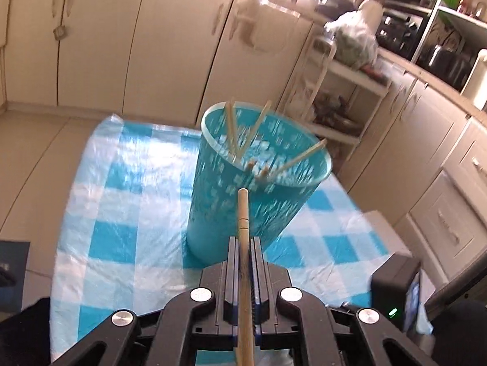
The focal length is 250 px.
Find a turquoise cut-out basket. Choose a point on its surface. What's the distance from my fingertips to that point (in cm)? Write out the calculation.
Where the fingertips would meet: at (239, 246), depth ~ 13.1 cm
Turquoise cut-out basket: at (225, 201), depth ~ 21.3 cm
Ahead = object depth - fingertip depth = 21.3 - 13.1 = 8.2 cm
Right of the fingertips ~ -1.2 cm
Down from the fingertips ~ -1.7 cm
Distance = sqrt(ahead**2 + right**2 + down**2) = sqrt(8.2**2 + (-1.2)**2 + (-1.7)**2) = 8.5 cm
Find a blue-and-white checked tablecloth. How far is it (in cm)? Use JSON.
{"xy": [127, 201], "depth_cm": 31.6}
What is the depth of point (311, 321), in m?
0.063
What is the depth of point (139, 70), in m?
0.988
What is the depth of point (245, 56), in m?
1.017
